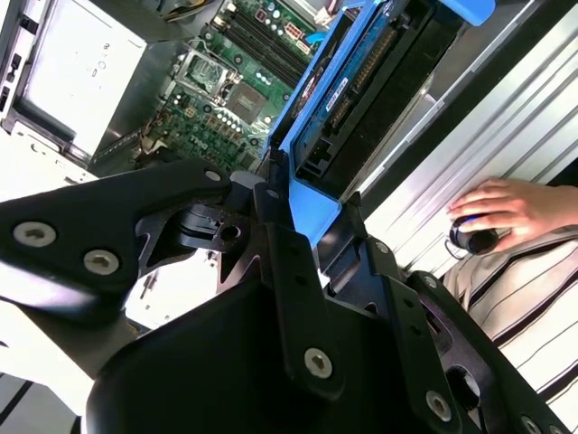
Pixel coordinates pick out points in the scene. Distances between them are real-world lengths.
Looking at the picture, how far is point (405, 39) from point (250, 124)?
1.202 feet

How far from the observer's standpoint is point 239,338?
69 millimetres

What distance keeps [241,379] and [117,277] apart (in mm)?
29

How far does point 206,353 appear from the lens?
0.063 m

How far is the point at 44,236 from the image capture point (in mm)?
65

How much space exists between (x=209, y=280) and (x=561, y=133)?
0.577 m

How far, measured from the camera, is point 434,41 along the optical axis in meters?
0.125

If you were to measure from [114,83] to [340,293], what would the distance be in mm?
304

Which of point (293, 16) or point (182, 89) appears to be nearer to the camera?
point (293, 16)

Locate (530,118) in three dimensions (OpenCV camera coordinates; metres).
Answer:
(0.328, -0.130, 0.477)

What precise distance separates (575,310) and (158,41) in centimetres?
68.9

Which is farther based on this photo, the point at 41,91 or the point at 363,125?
the point at 41,91

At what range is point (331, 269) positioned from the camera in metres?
0.136

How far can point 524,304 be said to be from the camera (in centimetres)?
60.8

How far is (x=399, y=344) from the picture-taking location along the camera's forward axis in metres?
0.080

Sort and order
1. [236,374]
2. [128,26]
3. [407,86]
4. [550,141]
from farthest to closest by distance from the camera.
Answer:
[550,141]
[128,26]
[407,86]
[236,374]

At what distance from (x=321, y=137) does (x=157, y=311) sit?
0.618m

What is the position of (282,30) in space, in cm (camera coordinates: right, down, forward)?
(-0.6, -21.8, 41.9)

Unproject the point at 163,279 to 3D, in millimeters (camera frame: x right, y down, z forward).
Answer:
(-219, 114, 626)

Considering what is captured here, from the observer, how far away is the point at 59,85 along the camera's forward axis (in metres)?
0.327

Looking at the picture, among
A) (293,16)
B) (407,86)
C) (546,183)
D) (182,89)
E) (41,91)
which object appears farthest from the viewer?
(546,183)

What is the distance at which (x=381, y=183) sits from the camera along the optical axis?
343mm

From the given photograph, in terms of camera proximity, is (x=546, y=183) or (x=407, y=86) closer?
(x=407, y=86)
